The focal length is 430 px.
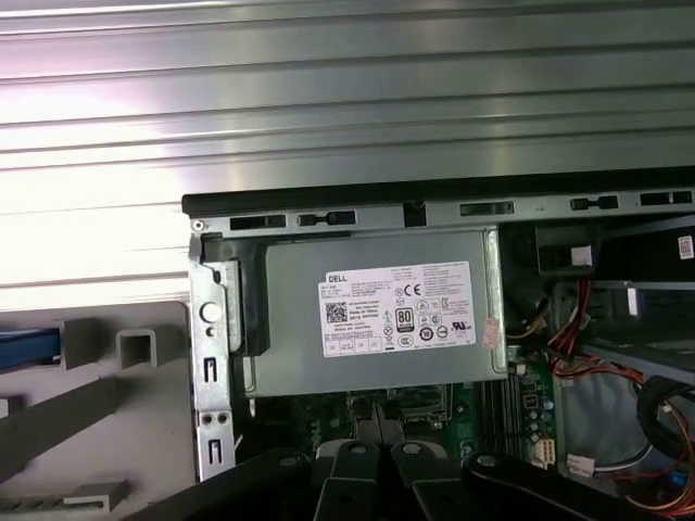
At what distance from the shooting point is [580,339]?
34.4 cm

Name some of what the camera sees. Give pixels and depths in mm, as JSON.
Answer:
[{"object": "disk", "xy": [22, 345], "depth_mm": 290}, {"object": "grey fixture", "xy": [110, 403], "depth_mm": 349}, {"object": "power supply", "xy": [375, 315], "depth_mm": 216}]

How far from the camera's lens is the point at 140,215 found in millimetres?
371

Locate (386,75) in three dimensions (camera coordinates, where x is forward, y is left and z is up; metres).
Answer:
(0.379, -0.034, 0.169)

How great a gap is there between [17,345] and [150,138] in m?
0.19

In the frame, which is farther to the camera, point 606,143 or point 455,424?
point 606,143

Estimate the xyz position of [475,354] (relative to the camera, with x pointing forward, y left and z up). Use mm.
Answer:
(216, -65, -45)

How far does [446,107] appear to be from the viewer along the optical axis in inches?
14.94

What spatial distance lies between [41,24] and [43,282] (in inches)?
8.96

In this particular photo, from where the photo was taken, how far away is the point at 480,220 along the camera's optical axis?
0.21 metres

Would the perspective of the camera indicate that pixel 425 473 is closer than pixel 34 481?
Yes

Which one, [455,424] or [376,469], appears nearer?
[376,469]

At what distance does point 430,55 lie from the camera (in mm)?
381

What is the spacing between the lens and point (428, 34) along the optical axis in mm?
381

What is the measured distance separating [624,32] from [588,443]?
0.37 metres

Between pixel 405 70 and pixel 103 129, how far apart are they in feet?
0.89

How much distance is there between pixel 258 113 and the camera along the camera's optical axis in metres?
0.38

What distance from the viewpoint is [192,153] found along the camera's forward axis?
37.3cm
